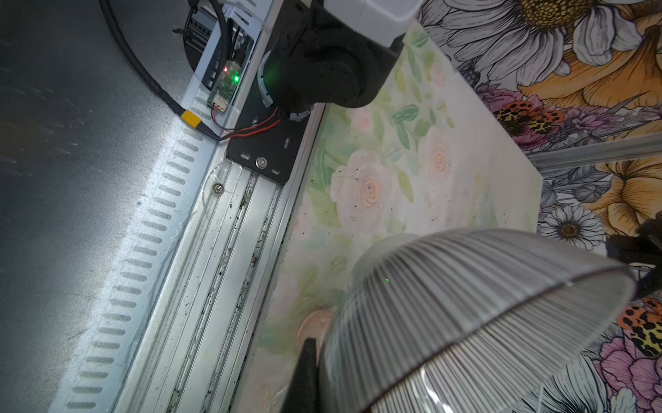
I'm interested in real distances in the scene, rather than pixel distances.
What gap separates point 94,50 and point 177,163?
9.7 centimetres

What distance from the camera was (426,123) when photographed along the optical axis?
1.325 ft

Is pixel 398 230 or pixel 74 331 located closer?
pixel 74 331

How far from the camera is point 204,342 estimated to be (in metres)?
0.231

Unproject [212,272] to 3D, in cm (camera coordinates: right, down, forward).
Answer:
(-11.3, 5.1, 23.5)

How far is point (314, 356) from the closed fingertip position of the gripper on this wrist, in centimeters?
1.4

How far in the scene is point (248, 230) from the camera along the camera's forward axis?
25.2cm

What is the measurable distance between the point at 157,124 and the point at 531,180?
0.832 m

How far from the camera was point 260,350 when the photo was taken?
0.850ft

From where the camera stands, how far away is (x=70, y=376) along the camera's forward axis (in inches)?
7.14

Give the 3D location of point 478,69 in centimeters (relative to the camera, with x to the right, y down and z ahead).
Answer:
(34.1, -31.1, 51.1)

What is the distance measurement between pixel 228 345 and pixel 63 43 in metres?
0.279

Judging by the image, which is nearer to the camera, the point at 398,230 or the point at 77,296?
the point at 77,296

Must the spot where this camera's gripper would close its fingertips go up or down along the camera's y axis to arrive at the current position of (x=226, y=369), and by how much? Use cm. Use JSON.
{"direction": "down", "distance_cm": 9.7}

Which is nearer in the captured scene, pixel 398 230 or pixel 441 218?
pixel 398 230

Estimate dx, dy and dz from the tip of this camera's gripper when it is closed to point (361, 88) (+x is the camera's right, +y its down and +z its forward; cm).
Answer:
(2.6, -13.3, 6.1)

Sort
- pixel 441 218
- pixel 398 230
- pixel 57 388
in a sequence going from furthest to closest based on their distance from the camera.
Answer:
pixel 441 218 > pixel 398 230 > pixel 57 388

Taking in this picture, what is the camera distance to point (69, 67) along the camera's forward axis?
18.1cm

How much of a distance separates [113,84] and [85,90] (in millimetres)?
19

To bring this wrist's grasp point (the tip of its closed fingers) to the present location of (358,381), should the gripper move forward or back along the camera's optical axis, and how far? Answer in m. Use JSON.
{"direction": "back", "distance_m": 0.042}

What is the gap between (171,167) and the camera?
0.215 meters

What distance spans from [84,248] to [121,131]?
9.5 centimetres

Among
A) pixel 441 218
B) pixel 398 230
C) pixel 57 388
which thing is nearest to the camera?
pixel 57 388

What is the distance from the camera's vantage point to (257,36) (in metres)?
0.253

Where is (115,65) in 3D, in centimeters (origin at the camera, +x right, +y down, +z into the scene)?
(-17.5, -12.1, 19.4)

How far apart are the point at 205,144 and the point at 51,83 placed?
4.23 inches

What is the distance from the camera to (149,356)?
207 millimetres
